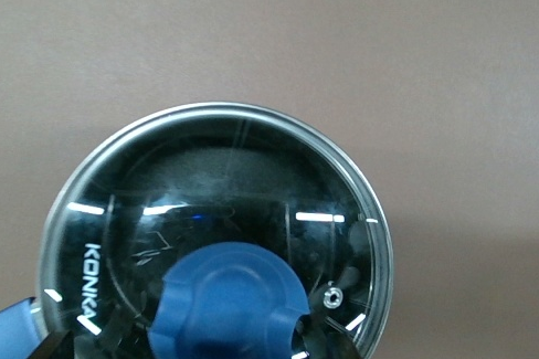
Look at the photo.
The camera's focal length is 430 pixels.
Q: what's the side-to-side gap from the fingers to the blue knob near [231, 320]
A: Right: 1cm.
